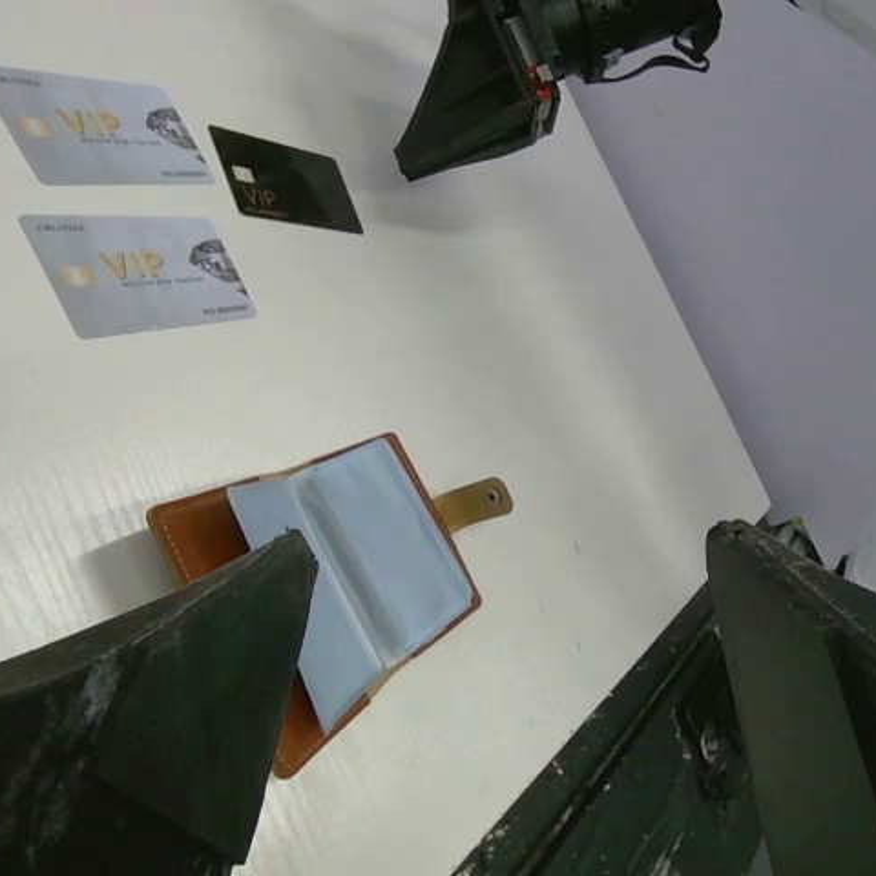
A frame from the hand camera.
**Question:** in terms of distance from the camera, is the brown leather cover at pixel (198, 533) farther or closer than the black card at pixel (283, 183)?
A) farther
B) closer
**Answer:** B) closer

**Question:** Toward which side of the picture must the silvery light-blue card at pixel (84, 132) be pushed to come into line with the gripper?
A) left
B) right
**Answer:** B) right

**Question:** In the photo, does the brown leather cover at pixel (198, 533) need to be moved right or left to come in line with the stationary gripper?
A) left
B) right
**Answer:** B) right

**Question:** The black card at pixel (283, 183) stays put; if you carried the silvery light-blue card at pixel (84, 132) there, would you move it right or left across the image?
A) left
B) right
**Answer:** B) right

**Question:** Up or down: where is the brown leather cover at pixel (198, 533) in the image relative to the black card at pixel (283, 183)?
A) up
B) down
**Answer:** B) down

